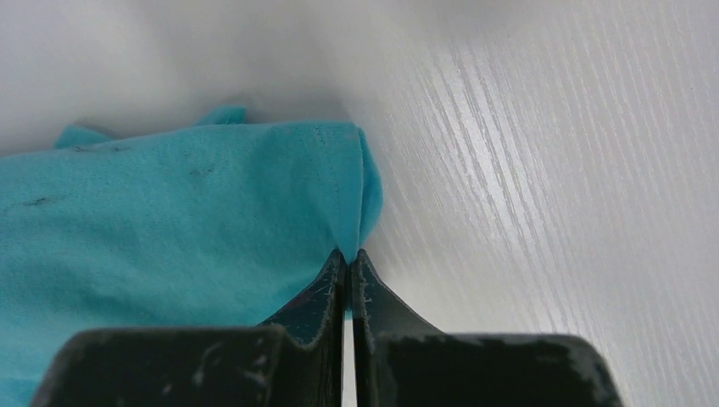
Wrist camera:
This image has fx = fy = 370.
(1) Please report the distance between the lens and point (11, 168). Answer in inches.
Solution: 5.2
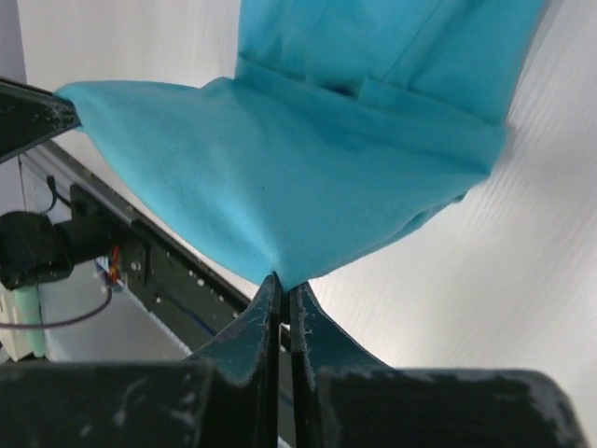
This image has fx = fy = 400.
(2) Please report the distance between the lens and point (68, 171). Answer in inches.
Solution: 24.0
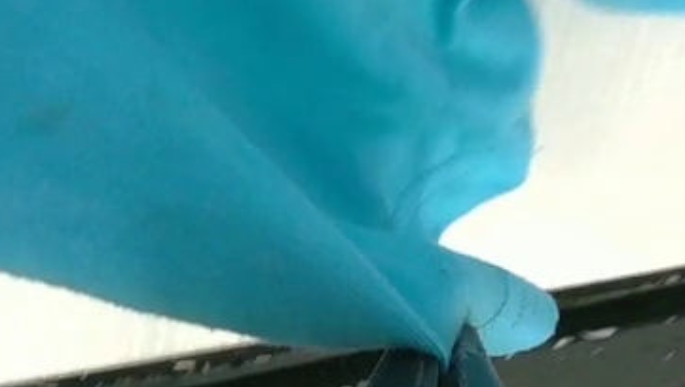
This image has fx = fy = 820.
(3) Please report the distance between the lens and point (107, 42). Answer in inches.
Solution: 6.7
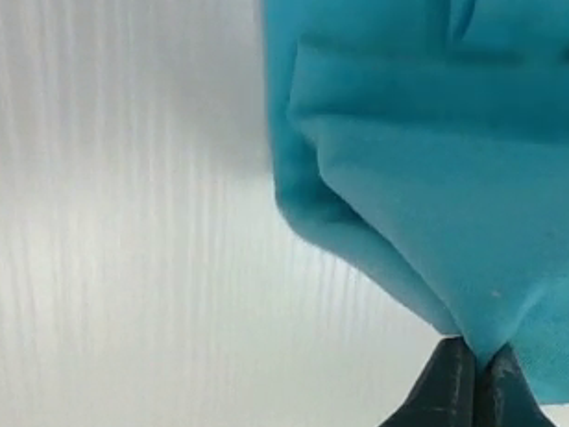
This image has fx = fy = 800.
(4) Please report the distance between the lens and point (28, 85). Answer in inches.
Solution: 9.6
